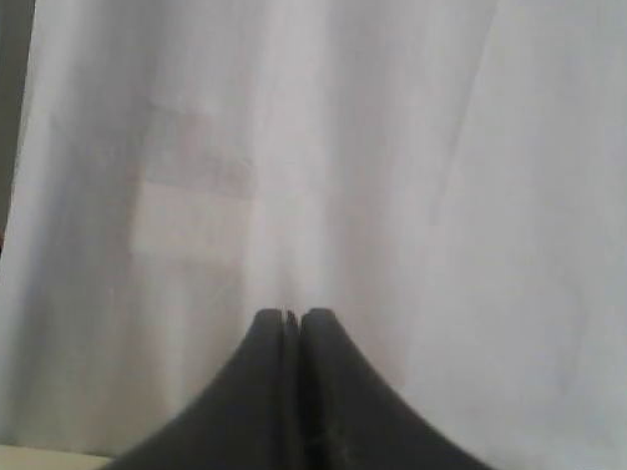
Q1. please estimate depth for the point at (x=547, y=34)
Report lengths in centimetres.
A1. 63.5

Q2. Give me the range from the camera to the point at (x=420, y=249). Report lengths in centimetres.
A2. 64.6

Q3. Need depth of the point at (x=264, y=262) from the camera. Report lengths in centimetres.
A3. 63.0

Q4. Checking: how far is the point at (x=402, y=116) from my camera right now, in centimetres?
A4. 62.6

Q5. Next, the distance between the point at (x=501, y=40) and the point at (x=60, y=469). Report lengths in centimetres.
A5. 61.6

Q6. What is the true 3D distance from the point at (x=547, y=34) to the point at (x=420, y=249), in centimetres?
A6. 25.7

Q7. What's the depth of the point at (x=480, y=455) in this frame, in centimetres?
A7. 68.3

Q8. What is the distance between the camera and the point at (x=60, y=469), in centimetres?
A8. 61.1

